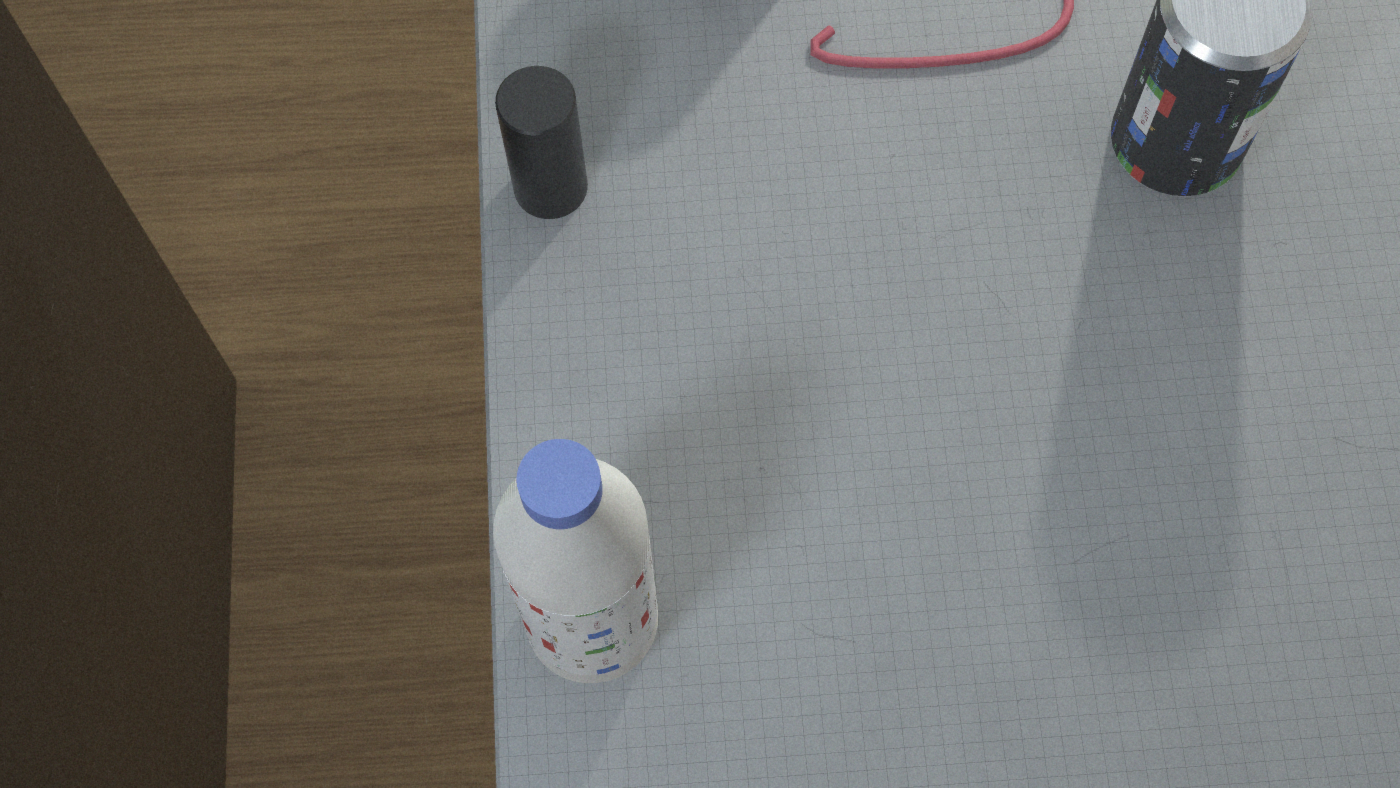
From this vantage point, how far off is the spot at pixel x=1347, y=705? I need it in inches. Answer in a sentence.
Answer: The spot at pixel x=1347, y=705 lies at roughly 32.1 inches from the camera.
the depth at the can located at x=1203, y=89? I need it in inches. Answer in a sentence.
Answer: The camera depth at the can located at x=1203, y=89 is 32.4 inches.
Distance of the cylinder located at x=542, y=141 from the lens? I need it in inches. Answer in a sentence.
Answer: The camera sees the cylinder located at x=542, y=141 at a depth of 33.2 inches.
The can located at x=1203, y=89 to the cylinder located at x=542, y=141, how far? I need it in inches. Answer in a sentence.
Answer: The actual distance between the can located at x=1203, y=89 and the cylinder located at x=542, y=141 is close to 11.6 inches.
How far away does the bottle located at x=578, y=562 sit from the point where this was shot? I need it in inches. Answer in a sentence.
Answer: The bottle located at x=578, y=562 has a depth from the camera of 27.2 inches.
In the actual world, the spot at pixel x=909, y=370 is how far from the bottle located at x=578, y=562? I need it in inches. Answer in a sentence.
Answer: In the real scene, the spot at pixel x=909, y=370 and the bottle located at x=578, y=562 are separated by 9.8 inches, point to point.
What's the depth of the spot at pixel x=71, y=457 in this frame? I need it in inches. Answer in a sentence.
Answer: The picture puts the spot at pixel x=71, y=457 at a depth of 53.1 inches.
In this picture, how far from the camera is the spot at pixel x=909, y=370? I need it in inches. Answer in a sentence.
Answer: Seen from the camera, the spot at pixel x=909, y=370 lies at a depth of 34.6 inches.
